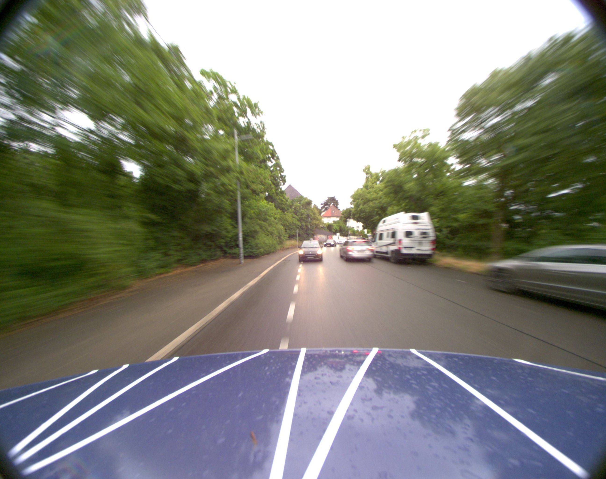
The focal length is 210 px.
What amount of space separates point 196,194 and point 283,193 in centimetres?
2335

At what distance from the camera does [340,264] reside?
13.3 m

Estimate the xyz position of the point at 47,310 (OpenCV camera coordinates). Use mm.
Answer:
(-5352, 1429, 4436)

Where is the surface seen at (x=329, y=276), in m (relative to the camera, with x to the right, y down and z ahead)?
(1.11, 1.50, 9.23)

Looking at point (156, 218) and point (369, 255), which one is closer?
point (156, 218)

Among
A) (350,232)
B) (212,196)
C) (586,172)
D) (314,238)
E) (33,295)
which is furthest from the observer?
(350,232)

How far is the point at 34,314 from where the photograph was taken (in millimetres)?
4568

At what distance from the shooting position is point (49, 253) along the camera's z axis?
4.10 metres

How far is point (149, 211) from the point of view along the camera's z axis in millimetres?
9887

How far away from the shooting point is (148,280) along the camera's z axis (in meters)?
8.42

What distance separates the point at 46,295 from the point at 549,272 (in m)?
11.3

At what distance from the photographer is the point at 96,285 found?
5883 mm

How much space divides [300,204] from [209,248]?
31036 millimetres

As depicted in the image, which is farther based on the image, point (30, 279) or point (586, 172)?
point (586, 172)

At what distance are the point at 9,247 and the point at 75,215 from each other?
121cm

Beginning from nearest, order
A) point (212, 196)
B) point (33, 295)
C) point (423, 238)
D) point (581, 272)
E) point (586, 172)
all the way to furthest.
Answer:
point (581, 272) < point (33, 295) < point (586, 172) < point (212, 196) < point (423, 238)

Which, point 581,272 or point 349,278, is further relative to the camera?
point 349,278

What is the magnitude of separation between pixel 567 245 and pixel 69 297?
1880cm

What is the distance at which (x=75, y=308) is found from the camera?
5.01m

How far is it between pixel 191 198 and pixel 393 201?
15.7m

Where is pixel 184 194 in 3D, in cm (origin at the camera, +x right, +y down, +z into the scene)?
(-569, -227, 1010)

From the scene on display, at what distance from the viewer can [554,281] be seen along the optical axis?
451 cm

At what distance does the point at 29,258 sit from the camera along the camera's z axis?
14.3 feet
